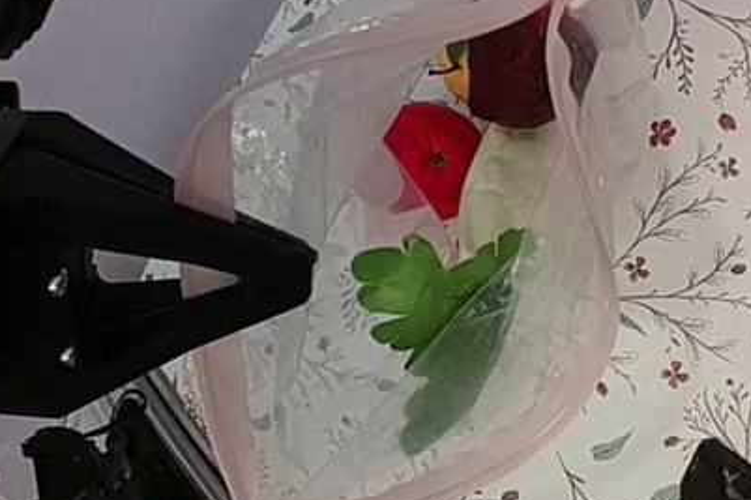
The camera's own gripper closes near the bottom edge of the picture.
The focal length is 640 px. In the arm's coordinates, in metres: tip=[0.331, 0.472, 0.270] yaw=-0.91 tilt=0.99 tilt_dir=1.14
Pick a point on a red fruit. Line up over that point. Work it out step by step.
Red fruit: pixel (433, 143)
Where the gripper would land: (702, 414)
Offset right in the image: about -0.109 m
Offset up in the image: about 0.157 m
Image right, in the arm's axes = (cos(yaw), sin(yaw)) = (cos(-0.91), sin(-0.91)) = (0.614, -0.790)
Image up, in the arm's axes = (-sin(yaw), cos(yaw)) = (0.790, 0.614)
Move = offset right * image right + offset up * image up = -0.109 * (0.614, -0.790) + 0.157 * (0.790, 0.614) = (0.057, 0.183) m
Goal = tip + move = (0.331, 0.472) + (0.057, 0.183) = (0.388, 0.655) m
Distance to move = sqrt(0.057^2 + 0.183^2) = 0.192 m
Lined up before the move (within 0.02 m)? 0.192 >= 0.02, so no
